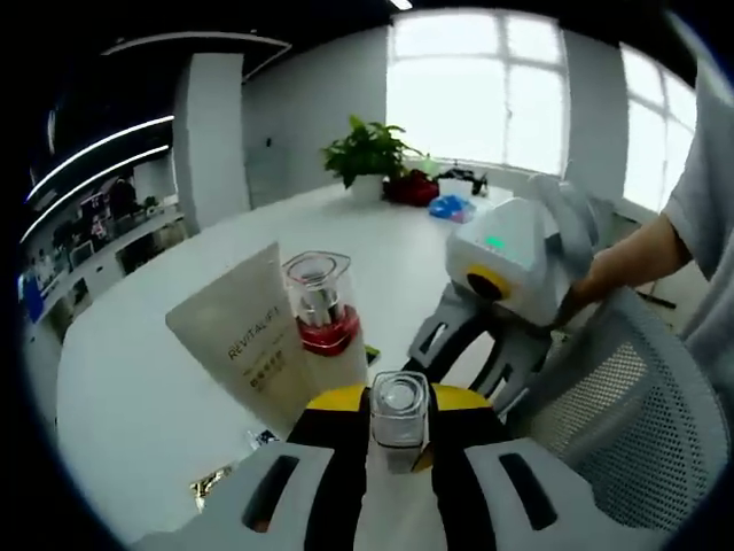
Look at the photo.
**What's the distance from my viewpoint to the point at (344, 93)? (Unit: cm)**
About 185.6 centimeters.

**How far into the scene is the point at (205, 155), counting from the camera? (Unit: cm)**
About 163.1 centimeters.

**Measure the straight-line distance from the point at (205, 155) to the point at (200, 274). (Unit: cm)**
About 217.1 centimeters.

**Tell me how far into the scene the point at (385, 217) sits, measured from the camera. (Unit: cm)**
About 77.4 centimeters.

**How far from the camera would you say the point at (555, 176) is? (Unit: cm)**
About 161.3 centimeters.

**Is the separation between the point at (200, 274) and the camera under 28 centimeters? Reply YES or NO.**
NO.

